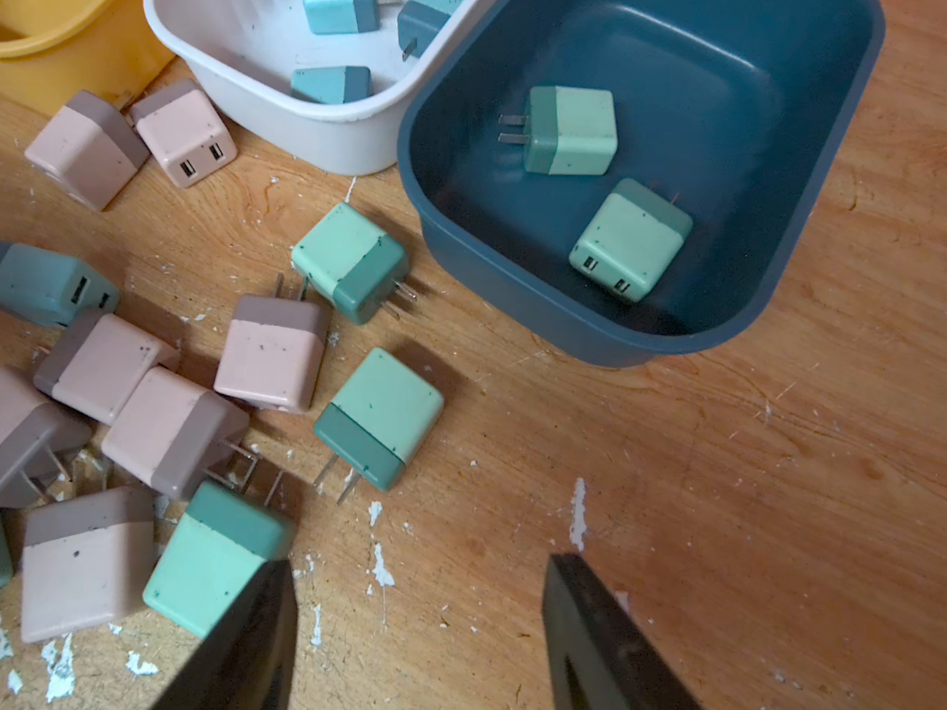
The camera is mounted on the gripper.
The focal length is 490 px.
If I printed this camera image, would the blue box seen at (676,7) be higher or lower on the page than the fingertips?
higher

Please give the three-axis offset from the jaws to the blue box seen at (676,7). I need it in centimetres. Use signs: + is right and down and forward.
[+16.1, -10.4, +29.7]

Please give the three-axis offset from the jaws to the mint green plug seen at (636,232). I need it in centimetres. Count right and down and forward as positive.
[+10.3, -0.9, +16.6]

